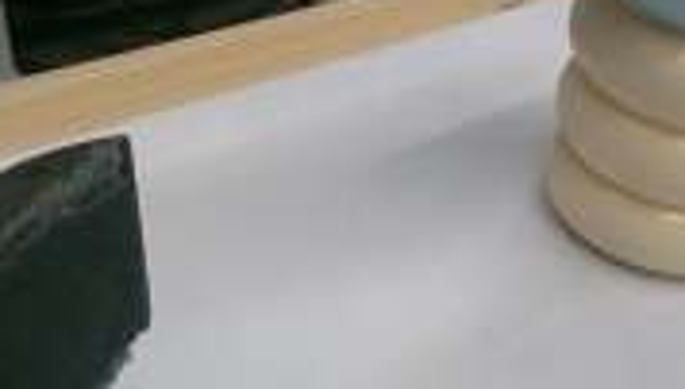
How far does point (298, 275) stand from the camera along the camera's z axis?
1.029ft

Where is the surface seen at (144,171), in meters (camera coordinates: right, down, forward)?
(-0.079, -0.010, 0.360)

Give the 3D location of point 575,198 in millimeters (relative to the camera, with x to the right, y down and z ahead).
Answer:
(91, 2, 318)

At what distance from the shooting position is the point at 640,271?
1.037 feet

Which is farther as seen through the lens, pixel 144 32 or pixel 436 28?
pixel 144 32

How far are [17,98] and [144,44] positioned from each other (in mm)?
1429

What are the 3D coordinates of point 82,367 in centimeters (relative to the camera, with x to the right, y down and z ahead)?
(-2.3, 1.5, 8.3)

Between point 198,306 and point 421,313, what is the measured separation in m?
0.076

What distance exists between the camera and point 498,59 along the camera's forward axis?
0.449 metres

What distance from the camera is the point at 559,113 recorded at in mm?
316

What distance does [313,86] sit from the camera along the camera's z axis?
16.47 inches

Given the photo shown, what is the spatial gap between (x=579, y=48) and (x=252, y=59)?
23.1cm

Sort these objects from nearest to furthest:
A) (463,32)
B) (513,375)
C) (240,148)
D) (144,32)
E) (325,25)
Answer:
(513,375) → (240,148) → (463,32) → (325,25) → (144,32)

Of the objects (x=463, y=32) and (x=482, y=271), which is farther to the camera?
(x=463, y=32)

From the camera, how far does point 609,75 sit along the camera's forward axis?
281 millimetres

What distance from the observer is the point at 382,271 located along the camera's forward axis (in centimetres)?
31.5

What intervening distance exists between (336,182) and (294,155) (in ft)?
0.088

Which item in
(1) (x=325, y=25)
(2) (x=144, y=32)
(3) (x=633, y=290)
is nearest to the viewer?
(3) (x=633, y=290)

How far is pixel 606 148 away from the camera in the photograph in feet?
0.966

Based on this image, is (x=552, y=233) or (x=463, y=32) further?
(x=463, y=32)

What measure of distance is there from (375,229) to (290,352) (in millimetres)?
69

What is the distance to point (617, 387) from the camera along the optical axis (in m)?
0.274

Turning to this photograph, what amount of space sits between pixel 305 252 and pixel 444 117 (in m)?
0.115
